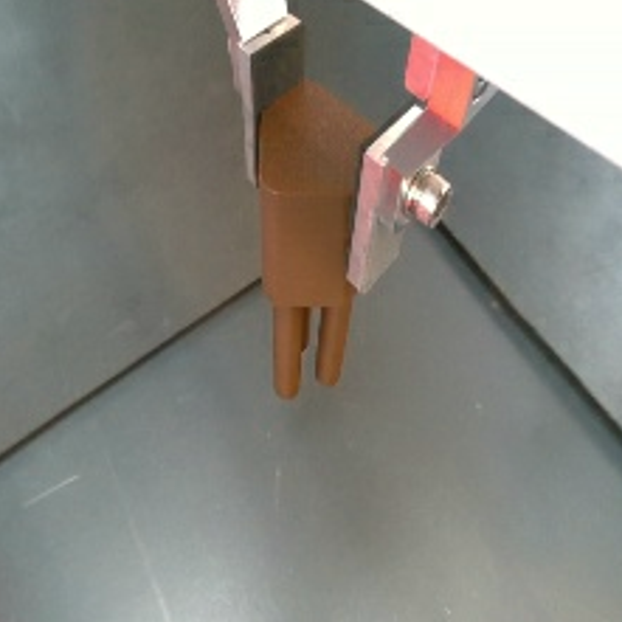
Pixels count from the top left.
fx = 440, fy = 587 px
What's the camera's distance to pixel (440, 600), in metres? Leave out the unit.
0.229
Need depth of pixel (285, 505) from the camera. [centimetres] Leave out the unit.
24.3
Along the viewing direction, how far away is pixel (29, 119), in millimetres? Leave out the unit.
219
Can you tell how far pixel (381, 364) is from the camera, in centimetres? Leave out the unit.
28.2
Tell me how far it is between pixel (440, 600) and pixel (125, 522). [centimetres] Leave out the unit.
16.8
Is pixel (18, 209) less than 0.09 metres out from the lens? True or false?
false
